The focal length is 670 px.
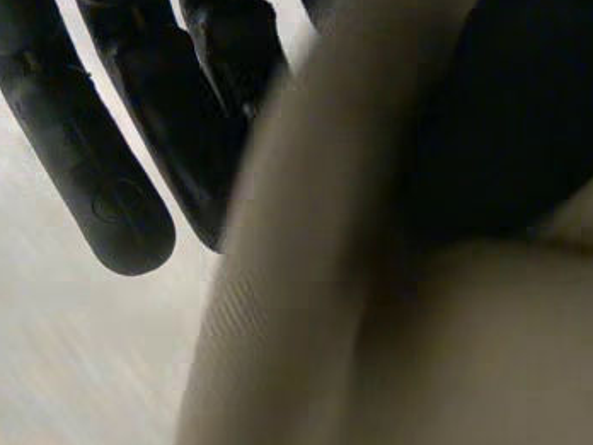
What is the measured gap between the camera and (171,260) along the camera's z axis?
0.600 metres

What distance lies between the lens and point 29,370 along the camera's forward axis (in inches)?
22.41

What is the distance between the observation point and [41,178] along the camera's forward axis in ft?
2.071

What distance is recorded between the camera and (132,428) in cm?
55.0

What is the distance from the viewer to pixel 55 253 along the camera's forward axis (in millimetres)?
605

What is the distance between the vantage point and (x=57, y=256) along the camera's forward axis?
60.4cm

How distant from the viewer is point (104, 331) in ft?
1.900

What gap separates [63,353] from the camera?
57.4cm
